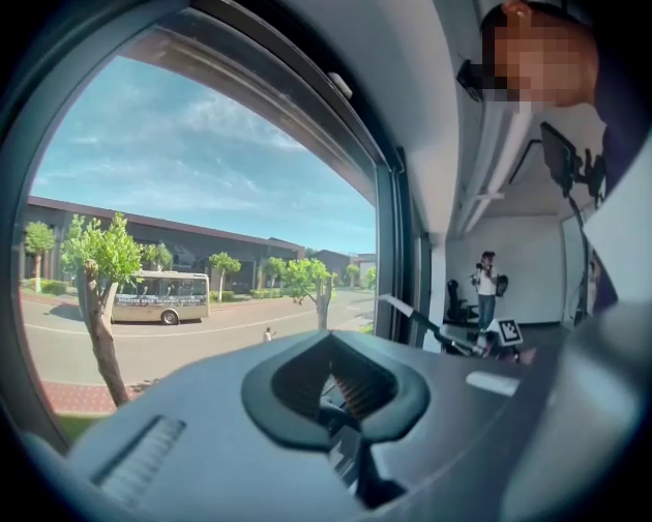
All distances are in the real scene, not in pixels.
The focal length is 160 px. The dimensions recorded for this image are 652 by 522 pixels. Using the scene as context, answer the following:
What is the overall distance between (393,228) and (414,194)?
511mm

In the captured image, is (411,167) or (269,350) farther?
(411,167)

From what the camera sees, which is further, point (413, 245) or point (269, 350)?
point (413, 245)

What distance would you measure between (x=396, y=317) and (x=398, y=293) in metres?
0.091

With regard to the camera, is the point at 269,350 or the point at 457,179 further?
the point at 457,179

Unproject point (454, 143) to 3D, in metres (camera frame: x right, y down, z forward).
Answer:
(0.508, -0.465, 0.426)

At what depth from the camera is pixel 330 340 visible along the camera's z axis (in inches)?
3.80

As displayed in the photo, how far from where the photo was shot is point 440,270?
2.104 metres

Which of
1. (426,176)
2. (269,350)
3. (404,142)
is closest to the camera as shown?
(269,350)

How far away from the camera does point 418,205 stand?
0.993 m

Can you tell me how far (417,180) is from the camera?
2.357 ft

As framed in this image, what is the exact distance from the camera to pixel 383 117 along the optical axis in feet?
1.300

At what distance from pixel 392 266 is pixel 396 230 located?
0.137 m

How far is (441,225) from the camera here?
1307 millimetres

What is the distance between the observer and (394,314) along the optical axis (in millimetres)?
540

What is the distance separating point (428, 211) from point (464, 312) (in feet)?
7.079

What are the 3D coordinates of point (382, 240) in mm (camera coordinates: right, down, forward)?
(210, -75, 563)

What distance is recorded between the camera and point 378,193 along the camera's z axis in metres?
0.572

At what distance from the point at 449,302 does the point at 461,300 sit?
203 millimetres

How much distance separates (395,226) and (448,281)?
240.3cm

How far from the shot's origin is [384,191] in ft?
1.868

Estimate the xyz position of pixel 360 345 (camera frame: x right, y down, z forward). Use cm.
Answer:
(2.0, 4.9, 8.4)

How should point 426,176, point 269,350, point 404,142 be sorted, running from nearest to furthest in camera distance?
point 269,350 < point 404,142 < point 426,176
